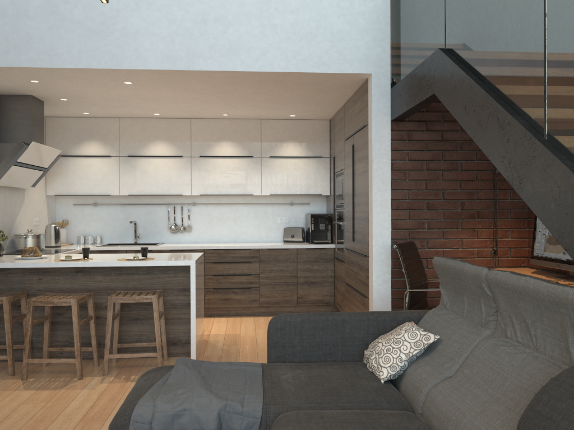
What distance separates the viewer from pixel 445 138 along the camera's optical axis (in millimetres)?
4220

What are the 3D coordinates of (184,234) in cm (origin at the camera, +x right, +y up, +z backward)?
(-133, -26, -641)

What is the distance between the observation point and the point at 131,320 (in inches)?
167

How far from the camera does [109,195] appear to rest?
237 inches

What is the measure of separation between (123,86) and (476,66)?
3146 mm

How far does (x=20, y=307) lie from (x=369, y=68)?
354cm

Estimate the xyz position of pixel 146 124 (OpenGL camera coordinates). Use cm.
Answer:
(-172, 110, -605)

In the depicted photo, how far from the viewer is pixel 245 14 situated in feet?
13.4

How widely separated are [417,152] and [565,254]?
137 cm

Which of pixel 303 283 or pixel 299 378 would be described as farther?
pixel 303 283

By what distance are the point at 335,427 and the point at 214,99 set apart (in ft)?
12.7

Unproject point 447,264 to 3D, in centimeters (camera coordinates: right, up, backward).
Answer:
(85, -26, -262)

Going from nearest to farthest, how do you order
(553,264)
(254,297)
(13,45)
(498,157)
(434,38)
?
(498,157) < (434,38) < (553,264) < (13,45) < (254,297)

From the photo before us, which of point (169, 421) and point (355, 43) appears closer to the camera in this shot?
point (169, 421)

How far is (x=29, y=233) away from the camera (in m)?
5.07

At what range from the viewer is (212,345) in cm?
462

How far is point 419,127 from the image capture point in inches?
165

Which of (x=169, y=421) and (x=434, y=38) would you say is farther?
(x=434, y=38)

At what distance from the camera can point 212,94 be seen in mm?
4892

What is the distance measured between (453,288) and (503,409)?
952 mm

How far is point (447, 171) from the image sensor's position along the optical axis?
423 cm

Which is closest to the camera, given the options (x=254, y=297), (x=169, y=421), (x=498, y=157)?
(x=169, y=421)

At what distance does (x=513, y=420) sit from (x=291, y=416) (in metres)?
0.82
